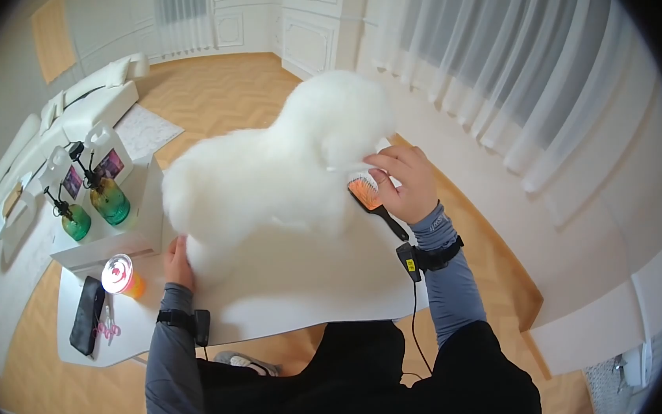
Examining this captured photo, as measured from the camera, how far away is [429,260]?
37.1cm

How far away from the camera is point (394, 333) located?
1.919ft

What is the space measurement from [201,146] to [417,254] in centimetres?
39.0

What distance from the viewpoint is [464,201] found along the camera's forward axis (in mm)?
1641

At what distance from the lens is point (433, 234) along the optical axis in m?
0.358

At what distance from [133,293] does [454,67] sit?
1.929 metres

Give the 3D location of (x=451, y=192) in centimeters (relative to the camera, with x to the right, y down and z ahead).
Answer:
(92.0, -11.9, 168.7)

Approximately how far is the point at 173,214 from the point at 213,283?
0.183 m

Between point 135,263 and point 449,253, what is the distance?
0.697 m

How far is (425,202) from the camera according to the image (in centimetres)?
34.9

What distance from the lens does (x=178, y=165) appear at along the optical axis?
31.1 cm

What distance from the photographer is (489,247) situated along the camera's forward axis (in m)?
1.475

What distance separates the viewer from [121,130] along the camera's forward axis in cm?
213.9

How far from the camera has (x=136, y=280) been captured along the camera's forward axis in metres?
0.394

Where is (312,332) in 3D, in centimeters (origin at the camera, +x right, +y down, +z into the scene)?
(-9.0, 64.2, 112.1)

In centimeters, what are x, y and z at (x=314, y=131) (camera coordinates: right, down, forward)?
(-2.3, -10.6, 32.8)

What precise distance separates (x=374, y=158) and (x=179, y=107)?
2.895 m

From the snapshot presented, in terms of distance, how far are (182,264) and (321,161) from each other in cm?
32.8
